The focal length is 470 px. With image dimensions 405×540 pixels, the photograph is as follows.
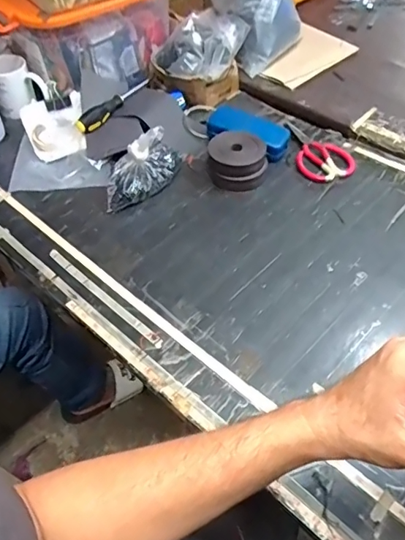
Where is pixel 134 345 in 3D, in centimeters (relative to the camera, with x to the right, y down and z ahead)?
(-9.0, 9.9, 61.7)

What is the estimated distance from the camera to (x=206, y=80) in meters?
0.906

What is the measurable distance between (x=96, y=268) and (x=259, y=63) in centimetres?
58.4

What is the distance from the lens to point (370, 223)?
0.754 meters

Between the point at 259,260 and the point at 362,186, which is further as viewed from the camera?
the point at 362,186

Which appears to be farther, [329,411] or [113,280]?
[113,280]

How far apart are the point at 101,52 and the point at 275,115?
1.202 feet

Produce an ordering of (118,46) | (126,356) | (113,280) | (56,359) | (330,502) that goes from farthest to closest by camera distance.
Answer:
(56,359)
(118,46)
(113,280)
(126,356)
(330,502)

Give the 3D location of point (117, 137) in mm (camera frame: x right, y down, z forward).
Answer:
(-154, -239, 850)

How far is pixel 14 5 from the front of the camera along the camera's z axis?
918mm

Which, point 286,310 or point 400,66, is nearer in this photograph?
point 286,310

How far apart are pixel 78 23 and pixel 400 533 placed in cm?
93.2

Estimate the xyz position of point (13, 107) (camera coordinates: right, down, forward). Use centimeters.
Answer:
(-36.8, -31.6, 91.3)

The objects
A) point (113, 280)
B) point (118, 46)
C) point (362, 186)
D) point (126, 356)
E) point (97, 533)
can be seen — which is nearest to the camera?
point (97, 533)

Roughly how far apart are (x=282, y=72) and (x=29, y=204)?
1.930ft

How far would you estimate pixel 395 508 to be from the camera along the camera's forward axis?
0.485 metres

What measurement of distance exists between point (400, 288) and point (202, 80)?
0.536m

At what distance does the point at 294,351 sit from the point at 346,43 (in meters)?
0.793

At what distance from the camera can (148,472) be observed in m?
0.359

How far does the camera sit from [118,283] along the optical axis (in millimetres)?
677

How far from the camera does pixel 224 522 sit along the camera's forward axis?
1.744ft

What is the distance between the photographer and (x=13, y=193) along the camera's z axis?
0.811 m

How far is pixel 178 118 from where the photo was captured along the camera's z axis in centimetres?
91.7
